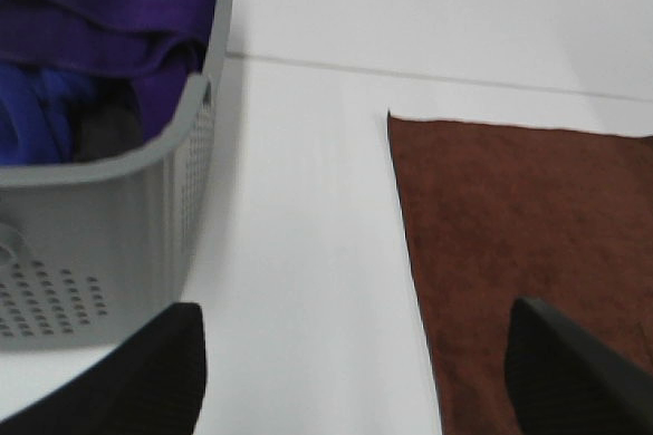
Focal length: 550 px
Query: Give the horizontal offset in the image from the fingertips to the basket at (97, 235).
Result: 11.5 centimetres to the left.
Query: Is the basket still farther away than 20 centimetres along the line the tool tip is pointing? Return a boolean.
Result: False
